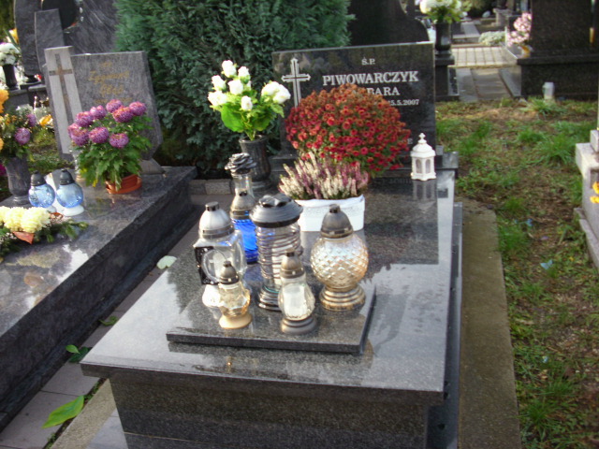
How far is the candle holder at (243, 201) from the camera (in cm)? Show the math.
Edge pixels: (244, 152), (248, 263)
True span ≈ 39.4 cm
Span in pixels = √((248 - 244)² + (263 - 152)²) = 111 px
Focal length ≈ 640 px
Distance from the camera = focal length · true span / span in pixels = 640 · 39.4 / 111 = 227.2 cm
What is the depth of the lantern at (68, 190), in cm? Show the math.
Edge pixels: (67, 169), (70, 216)
True span ≈ 24.8 cm
Span in pixels = √((70 - 67)² + (216 - 169)²) = 47 px
Distance from the camera = focal length · true span / span in pixels = 640 · 24.8 / 47 = 337.7 cm
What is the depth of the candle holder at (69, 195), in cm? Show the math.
Edge pixels: (67, 169), (69, 216)
True span ≈ 24.6 cm
Span in pixels = √((69 - 67)² + (216 - 169)²) = 47 px
Distance from the camera = focal length · true span / span in pixels = 640 · 24.6 / 47 = 335.0 cm
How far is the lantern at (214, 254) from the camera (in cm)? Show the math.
Edge pixels: (203, 212), (219, 306)
True span ≈ 28.6 cm
Span in pixels = √((219 - 203)² + (306 - 212)²) = 95 px
Distance from the camera = focal length · true span / span in pixels = 640 · 28.6 / 95 = 192.7 cm
